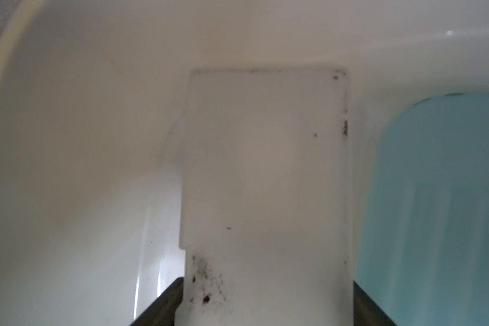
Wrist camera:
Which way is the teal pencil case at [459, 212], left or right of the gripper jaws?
right

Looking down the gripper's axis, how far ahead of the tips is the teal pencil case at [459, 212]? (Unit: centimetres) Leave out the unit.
0.7

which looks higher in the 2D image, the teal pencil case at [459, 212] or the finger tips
the teal pencil case at [459, 212]

